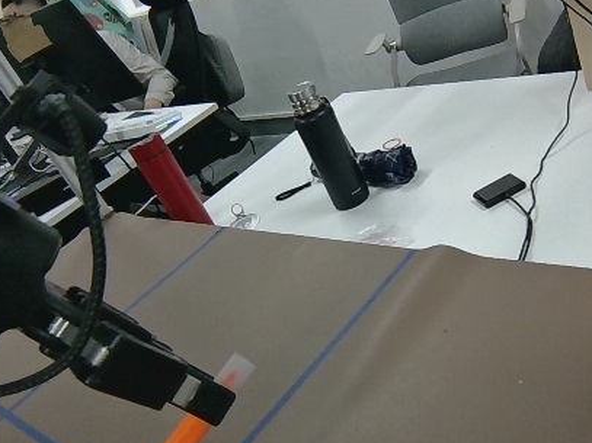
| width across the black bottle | 65 mm |
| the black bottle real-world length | 231 mm |
